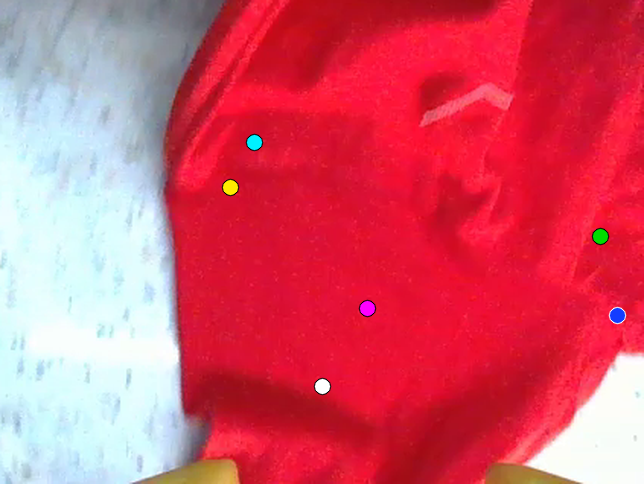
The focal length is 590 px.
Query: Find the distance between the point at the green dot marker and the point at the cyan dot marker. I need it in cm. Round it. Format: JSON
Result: {"result_cm": 14}
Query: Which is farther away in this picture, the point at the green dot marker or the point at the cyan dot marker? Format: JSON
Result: {"result": "point at the green dot marker"}
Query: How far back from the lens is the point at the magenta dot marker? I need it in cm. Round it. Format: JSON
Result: {"result_cm": 21}
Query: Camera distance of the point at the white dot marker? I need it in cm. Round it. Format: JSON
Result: {"result_cm": 21}
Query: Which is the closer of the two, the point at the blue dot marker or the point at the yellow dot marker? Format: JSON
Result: {"result": "point at the yellow dot marker"}
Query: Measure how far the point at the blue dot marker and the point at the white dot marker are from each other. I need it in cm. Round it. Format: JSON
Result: {"result_cm": 13}
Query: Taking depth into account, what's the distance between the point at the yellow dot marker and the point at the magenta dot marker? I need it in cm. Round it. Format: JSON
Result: {"result_cm": 6}
